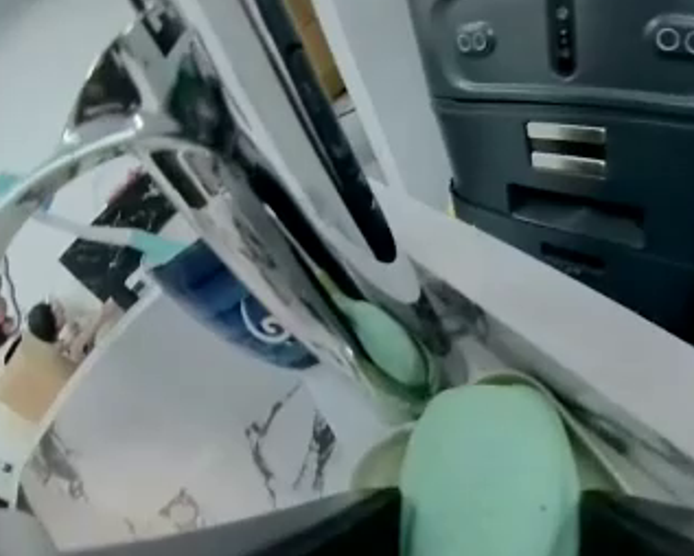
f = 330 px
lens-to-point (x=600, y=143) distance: 287 mm
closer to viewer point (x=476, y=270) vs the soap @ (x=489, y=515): the soap @ (x=489, y=515)
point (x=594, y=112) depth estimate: 273 mm
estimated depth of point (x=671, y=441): 50 mm
